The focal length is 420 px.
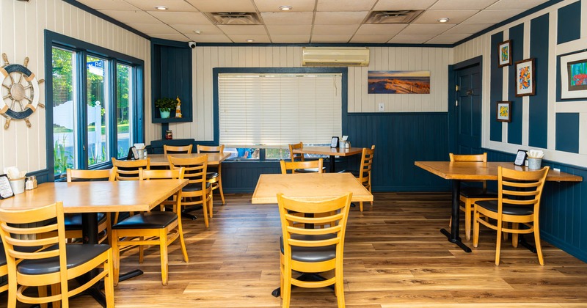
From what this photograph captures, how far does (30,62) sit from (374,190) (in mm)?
5584

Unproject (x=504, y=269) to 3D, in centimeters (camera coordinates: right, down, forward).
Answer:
(191, 105, 380)

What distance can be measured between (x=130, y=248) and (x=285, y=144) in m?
3.90

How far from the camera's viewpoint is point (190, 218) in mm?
5602

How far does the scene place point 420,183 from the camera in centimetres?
759

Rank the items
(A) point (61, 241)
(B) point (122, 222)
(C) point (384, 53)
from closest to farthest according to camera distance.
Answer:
1. (A) point (61, 241)
2. (B) point (122, 222)
3. (C) point (384, 53)

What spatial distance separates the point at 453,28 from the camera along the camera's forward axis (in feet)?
19.9

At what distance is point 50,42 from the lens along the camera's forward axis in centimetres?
413

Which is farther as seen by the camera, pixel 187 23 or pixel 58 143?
pixel 187 23

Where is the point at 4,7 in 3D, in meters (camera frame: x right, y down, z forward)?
(-2.40, -1.22, 3.48)

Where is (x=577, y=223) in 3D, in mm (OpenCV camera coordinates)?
(2824, 690, 4180)

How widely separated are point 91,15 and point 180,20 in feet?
3.60

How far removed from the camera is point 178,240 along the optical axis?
476cm

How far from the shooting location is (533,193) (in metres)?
3.82

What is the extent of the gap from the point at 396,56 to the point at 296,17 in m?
2.69

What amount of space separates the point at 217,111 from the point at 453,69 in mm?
4225

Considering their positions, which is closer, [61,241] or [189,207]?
[61,241]

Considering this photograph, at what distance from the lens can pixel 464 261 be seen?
13.1 feet

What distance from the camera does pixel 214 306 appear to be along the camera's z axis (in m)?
3.12

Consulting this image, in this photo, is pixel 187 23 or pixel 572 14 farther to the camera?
pixel 187 23

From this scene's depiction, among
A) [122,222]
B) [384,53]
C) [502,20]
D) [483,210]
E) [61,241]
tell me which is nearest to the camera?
[61,241]

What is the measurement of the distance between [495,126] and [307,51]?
3.22 meters

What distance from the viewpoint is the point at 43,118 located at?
4.06m
